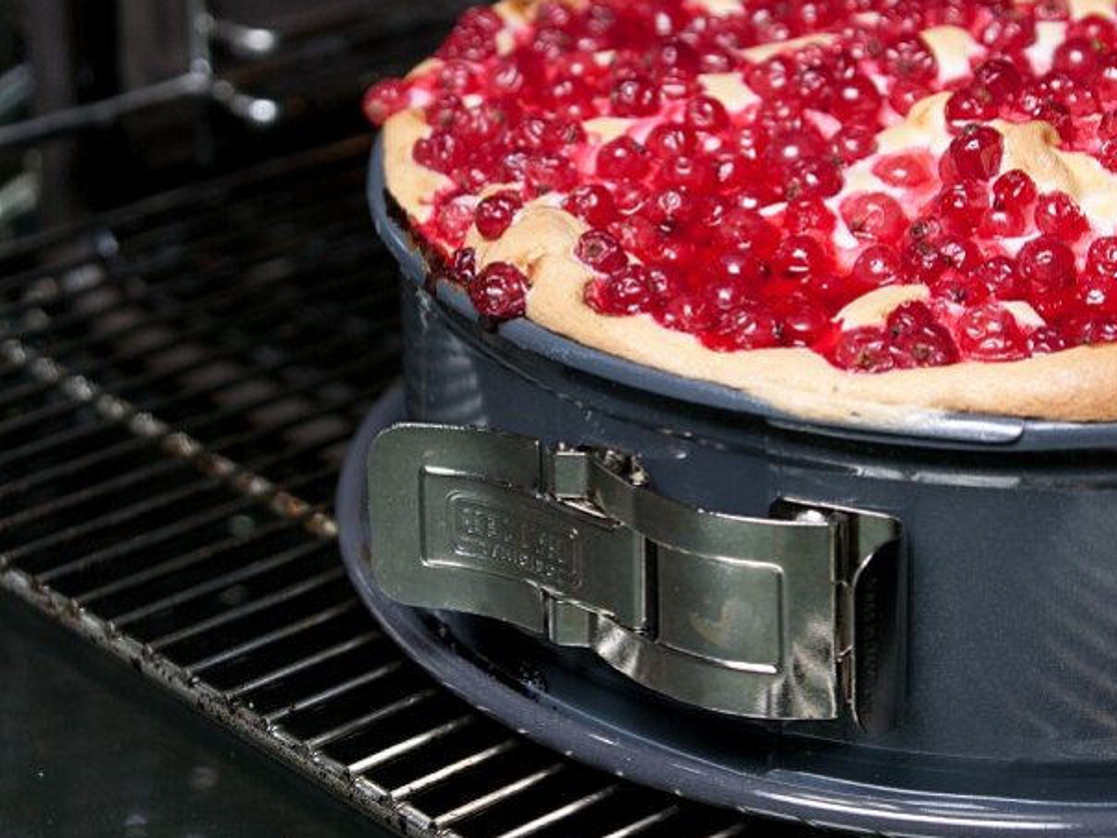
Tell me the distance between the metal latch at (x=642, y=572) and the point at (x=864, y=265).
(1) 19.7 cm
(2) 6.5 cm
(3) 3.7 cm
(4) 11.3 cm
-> 2
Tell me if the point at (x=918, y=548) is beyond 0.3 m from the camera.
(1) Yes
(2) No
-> 1
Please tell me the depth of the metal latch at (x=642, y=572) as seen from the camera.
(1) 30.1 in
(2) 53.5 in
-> 1
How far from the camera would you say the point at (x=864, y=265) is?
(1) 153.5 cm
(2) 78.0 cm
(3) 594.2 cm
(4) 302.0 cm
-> 2
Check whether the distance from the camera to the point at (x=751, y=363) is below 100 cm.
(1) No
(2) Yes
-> 2
